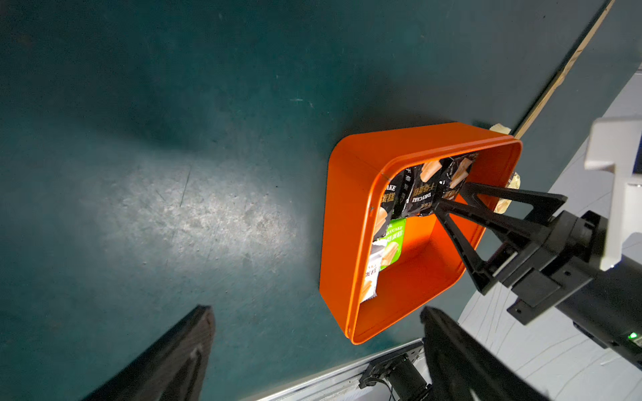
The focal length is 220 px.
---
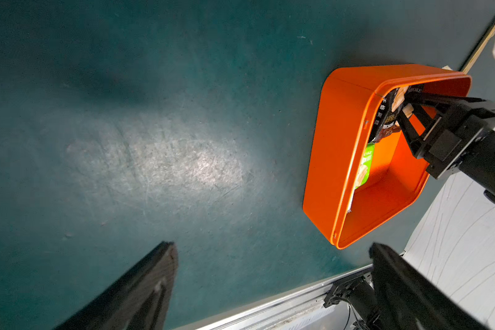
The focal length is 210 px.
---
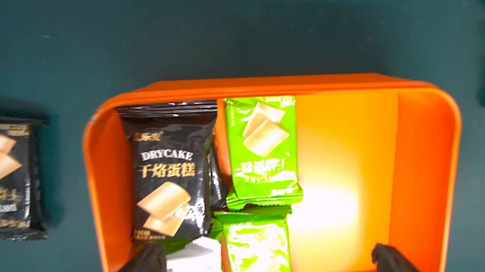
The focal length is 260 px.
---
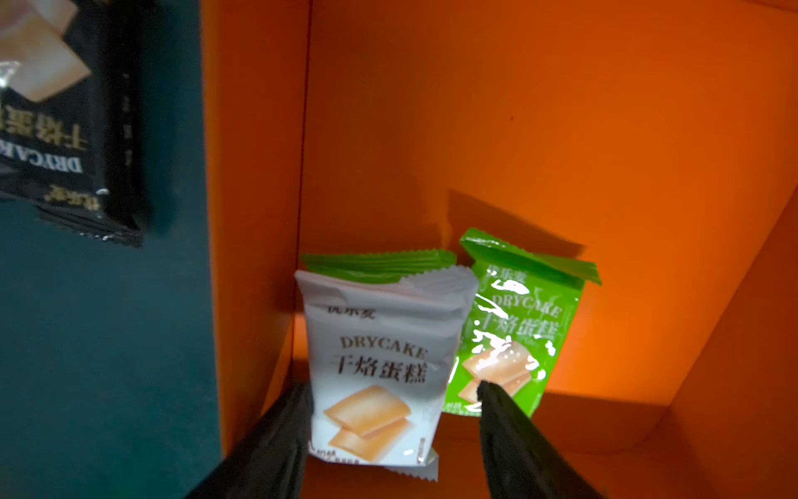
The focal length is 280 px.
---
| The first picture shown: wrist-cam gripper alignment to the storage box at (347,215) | right by 0.8 in, up by 0.0 in |
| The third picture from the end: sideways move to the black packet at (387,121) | right by 5.0 in |
